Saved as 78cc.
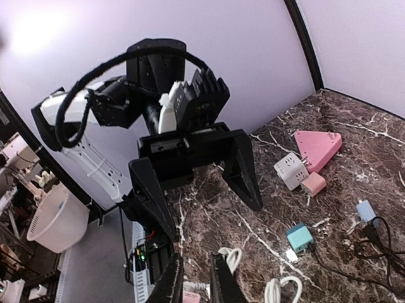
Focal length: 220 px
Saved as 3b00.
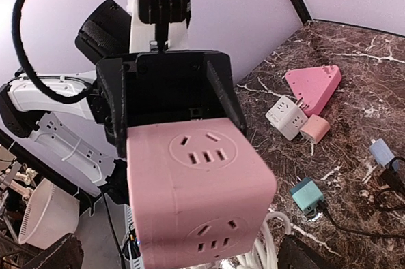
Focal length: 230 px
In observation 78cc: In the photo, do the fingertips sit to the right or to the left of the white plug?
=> left
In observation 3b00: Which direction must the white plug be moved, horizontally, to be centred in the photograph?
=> left
